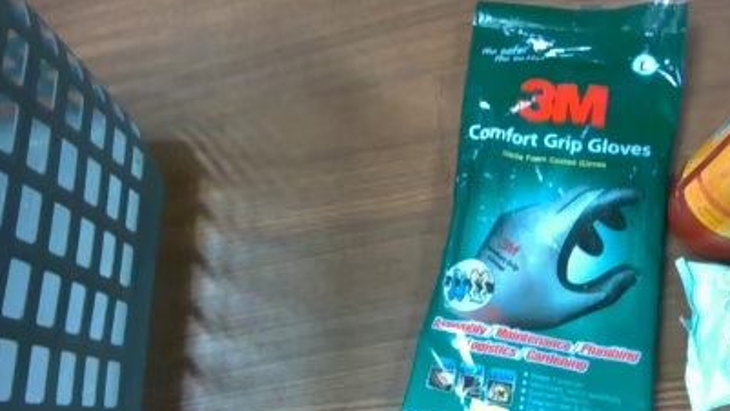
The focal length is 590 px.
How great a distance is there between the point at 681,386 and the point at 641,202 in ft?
0.355

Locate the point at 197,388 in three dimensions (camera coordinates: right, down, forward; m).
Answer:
(-0.109, 0.120, 0.387)

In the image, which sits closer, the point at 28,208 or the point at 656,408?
the point at 28,208

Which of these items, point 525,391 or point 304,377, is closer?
point 525,391

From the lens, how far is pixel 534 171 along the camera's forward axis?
1.199ft

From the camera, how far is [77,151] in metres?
0.335

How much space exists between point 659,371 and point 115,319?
321mm

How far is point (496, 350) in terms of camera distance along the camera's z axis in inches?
12.96

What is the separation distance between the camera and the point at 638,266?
1.082 ft

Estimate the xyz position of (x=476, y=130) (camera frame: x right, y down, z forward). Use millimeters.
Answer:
(73, -49, 385)

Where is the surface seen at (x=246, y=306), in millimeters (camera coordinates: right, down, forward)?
(-79, 68, 399)

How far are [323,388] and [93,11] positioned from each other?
38.6 centimetres

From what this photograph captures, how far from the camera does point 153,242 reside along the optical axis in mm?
420

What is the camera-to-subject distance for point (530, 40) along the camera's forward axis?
39.9 cm

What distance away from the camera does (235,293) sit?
0.405m

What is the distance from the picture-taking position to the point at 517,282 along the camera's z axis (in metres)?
0.341

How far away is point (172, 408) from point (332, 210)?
167 millimetres

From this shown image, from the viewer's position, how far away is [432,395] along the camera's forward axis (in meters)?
0.331

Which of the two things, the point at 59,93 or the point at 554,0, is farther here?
the point at 554,0

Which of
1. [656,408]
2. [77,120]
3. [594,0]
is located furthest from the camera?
[594,0]

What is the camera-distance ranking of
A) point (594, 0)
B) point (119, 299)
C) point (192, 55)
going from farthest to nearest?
point (192, 55)
point (594, 0)
point (119, 299)

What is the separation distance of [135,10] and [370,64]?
0.723 ft

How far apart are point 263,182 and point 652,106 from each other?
266 millimetres
